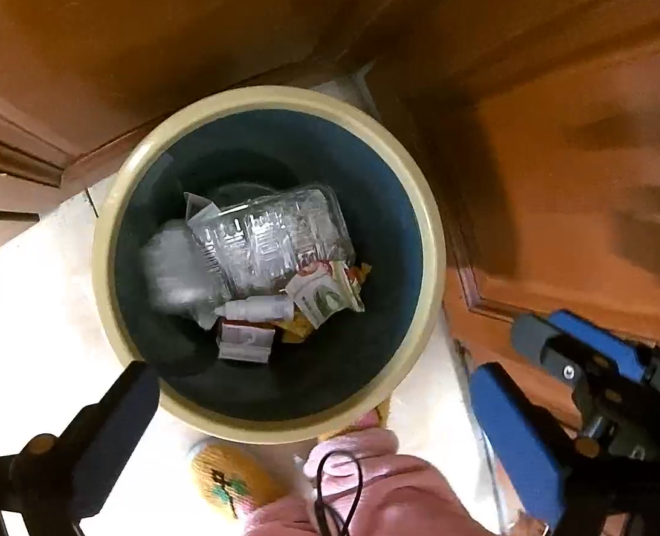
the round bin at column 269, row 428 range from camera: 242 mm
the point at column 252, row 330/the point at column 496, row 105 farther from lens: the point at column 252, row 330
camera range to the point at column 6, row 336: 338 mm
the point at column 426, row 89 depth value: 316 mm
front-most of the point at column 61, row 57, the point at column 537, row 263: the point at column 61, row 57
